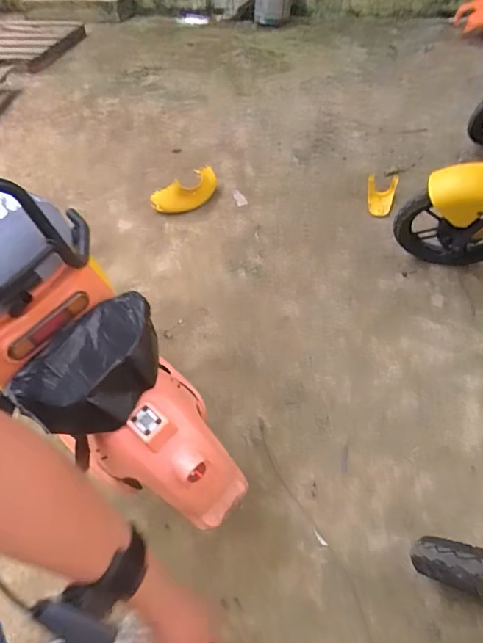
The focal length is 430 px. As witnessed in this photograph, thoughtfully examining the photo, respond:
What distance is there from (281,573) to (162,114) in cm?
237.7

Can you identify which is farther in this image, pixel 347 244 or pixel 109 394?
pixel 347 244

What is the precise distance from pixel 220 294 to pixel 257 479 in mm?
680

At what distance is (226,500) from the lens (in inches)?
31.29

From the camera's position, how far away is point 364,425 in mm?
1161

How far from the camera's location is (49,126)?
241.7 centimetres

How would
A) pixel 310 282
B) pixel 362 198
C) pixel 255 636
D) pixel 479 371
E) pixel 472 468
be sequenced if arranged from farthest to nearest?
1. pixel 362 198
2. pixel 310 282
3. pixel 479 371
4. pixel 472 468
5. pixel 255 636

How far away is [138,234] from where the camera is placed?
1.77m

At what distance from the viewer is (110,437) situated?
745 mm

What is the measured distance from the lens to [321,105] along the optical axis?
2.36 meters

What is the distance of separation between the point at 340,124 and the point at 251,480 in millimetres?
1844

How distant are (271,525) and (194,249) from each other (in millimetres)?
1062

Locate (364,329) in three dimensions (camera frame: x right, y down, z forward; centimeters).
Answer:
(39.1, 2.5, 137.6)

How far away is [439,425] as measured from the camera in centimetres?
114.2

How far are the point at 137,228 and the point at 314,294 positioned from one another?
806 millimetres

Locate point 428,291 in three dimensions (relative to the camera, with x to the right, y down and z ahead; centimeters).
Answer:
(62.9, -10.2, 146.1)

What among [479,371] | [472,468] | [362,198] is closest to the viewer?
[472,468]

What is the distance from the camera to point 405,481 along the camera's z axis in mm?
1044

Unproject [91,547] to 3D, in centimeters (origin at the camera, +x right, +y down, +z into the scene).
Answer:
(-12.1, 18.2, 34.1)

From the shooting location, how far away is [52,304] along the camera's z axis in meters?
0.68

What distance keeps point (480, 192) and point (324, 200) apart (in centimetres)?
73.7

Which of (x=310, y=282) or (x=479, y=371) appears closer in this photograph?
(x=479, y=371)

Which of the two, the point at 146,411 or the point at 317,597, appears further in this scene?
the point at 317,597
